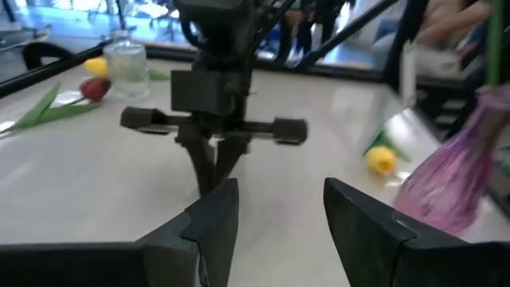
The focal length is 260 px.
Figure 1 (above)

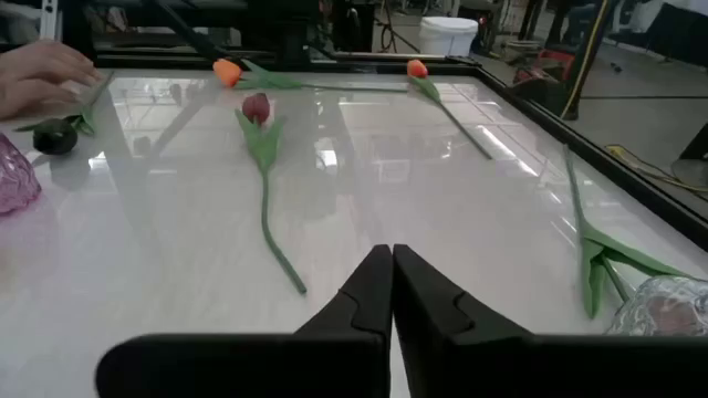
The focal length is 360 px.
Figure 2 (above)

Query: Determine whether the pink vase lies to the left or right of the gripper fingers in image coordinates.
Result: Left
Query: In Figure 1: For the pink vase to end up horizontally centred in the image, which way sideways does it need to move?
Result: Left
